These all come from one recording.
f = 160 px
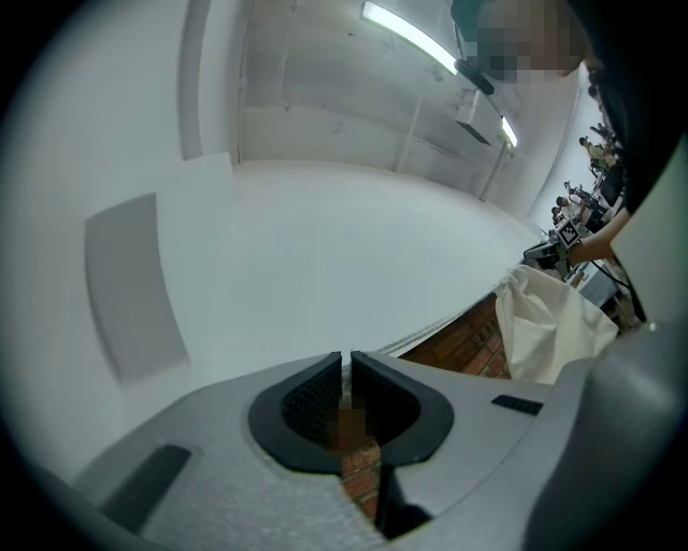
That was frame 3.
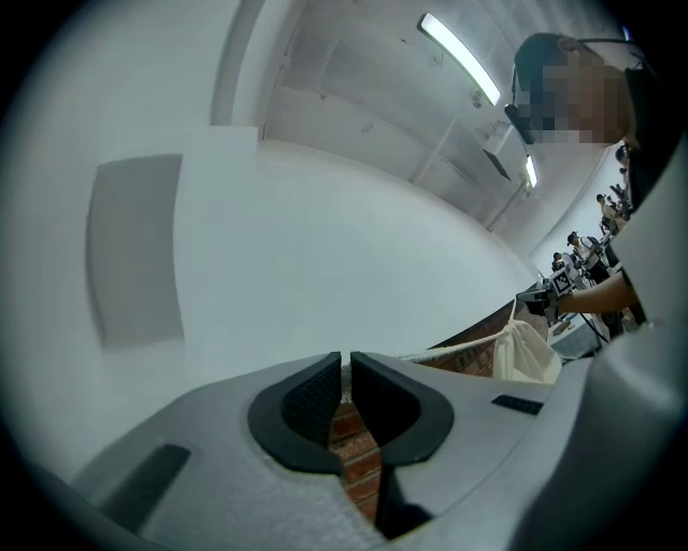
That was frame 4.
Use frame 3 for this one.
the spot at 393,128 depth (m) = 1.430
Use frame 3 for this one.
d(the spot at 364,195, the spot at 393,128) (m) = 1.387
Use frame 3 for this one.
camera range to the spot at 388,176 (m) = 1.442
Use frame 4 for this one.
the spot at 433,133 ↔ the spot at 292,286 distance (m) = 2.192
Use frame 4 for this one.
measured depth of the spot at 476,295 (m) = 0.608
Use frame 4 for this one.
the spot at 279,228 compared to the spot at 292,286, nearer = spot at 292,286
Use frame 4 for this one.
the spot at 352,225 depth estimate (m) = 0.567
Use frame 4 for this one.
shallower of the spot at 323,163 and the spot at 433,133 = spot at 323,163
